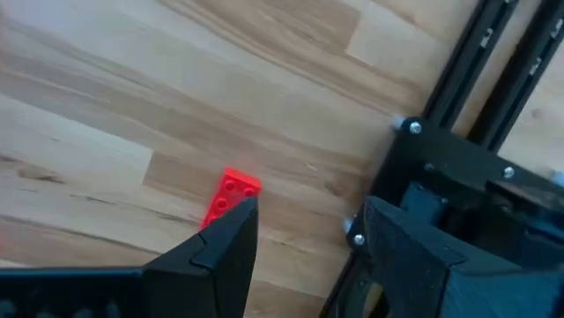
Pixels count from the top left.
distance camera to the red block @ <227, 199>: 24.5 cm.
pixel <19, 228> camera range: 22.8 cm.
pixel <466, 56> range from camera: 24.1 cm.
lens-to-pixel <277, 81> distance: 23.0 cm.
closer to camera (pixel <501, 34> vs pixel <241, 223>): Pixel <241, 223>.
